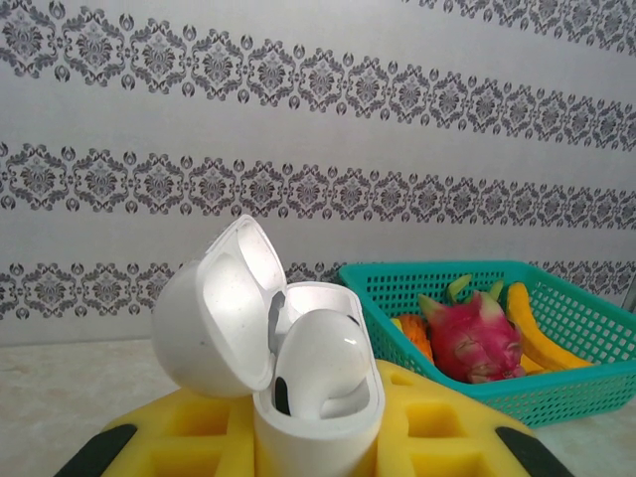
**Now find how far the green basket seen at (581, 333) is from pixel (135, 37). Use millimeters. Number only.**
666

**Now find how far the open case seen at (321, 373) is from the charging case seen at (320, 444). Use millimeters. Number only.**
13

**Now find how far pixel (210, 117) is from pixel (411, 75). Use millimeters. Number only.**
255

**Now find how far pixel (460, 105) is from pixel (49, 26). Use millimeters. Number only.**
478

